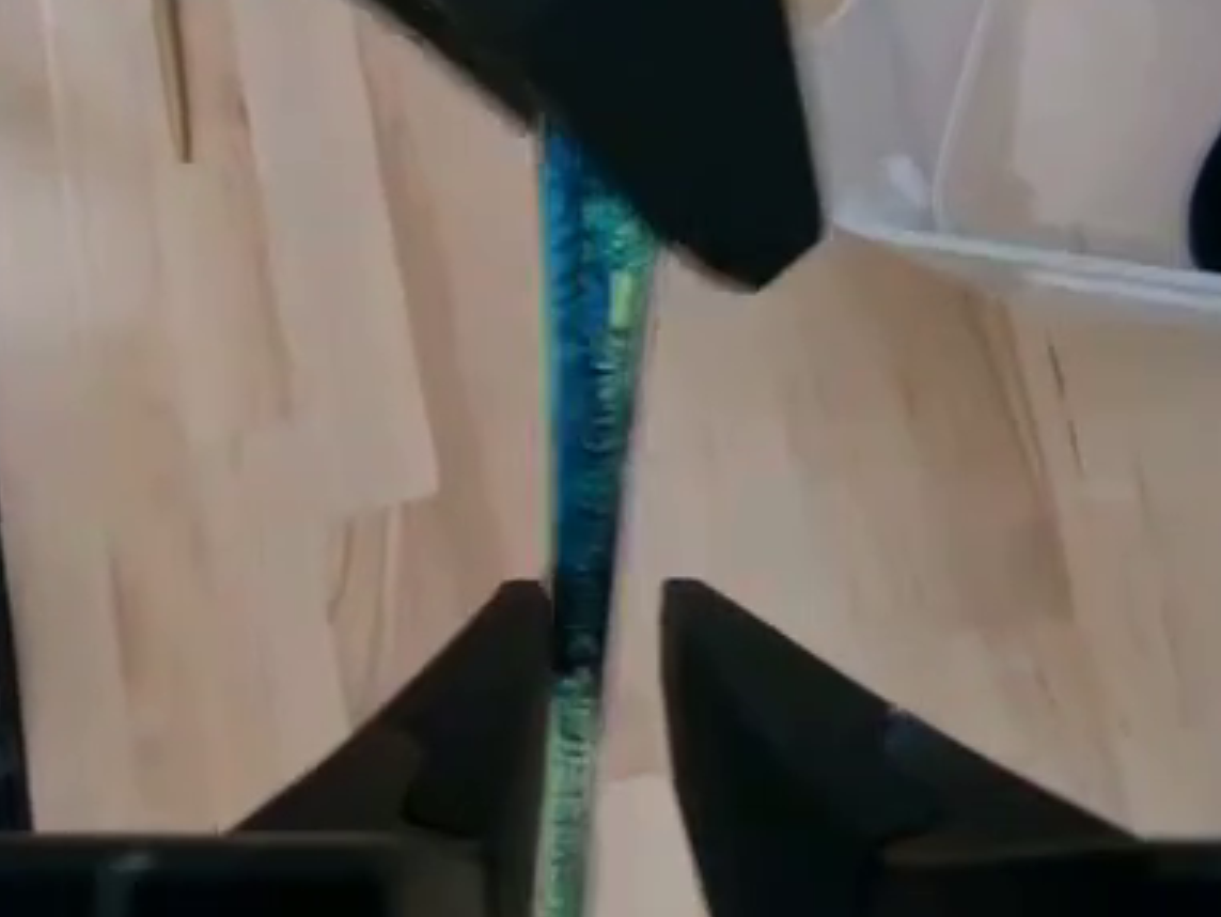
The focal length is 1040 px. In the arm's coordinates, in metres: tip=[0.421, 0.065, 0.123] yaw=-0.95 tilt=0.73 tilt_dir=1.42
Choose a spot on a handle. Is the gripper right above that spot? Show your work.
Handle: pixel (584, 405)
Going straight down, the gripper lands at: (901, 593)
Error right in the image ≈ -0.001 m
Error up in the image ≈ 0.022 m
Image right, in the arm's axes = (cos(yaw), sin(yaw)) = (cos(-0.95), sin(-0.95)) = (0.582, -0.813)
Image up, in the arm's axes = (-sin(yaw), cos(yaw)) = (0.813, 0.582)
Move = error right × image right + error up × image up = -0.001 × (0.582, -0.813) + 0.022 × (0.813, 0.582) = (0.017, 0.014) m
Target = tip + move = (0.421, 0.065) + (0.017, 0.014) = (0.438, 0.079) m
Distance to move = √(0.017² + 0.014²) = 0.022 m
Lined up (within 0.02 m)? 0.022 ≥ 0.02, so no
